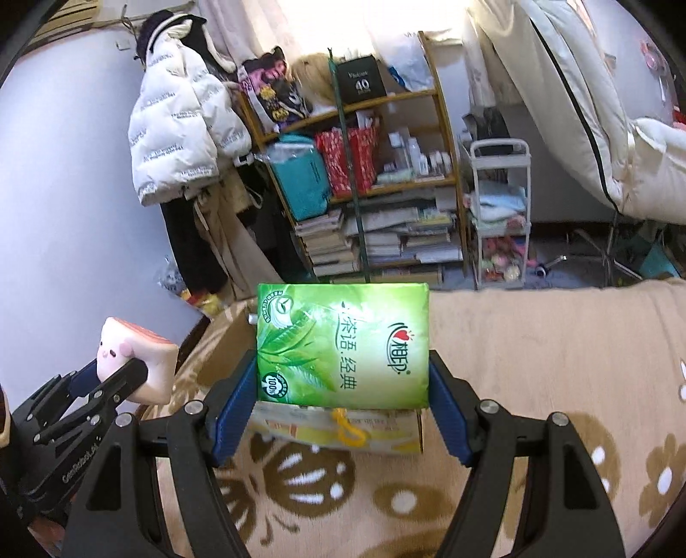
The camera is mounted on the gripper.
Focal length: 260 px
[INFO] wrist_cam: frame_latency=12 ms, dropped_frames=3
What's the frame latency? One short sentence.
The frame latency is 12 ms.

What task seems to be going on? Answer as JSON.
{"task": "picking up or placing a green tissue pack"}

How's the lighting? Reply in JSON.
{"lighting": "bright at the top, near the window"}

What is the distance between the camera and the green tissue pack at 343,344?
About 0.100 m.

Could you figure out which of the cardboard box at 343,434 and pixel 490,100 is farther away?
Looks like pixel 490,100.

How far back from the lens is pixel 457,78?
Looks like 0.754 m.

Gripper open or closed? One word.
Open

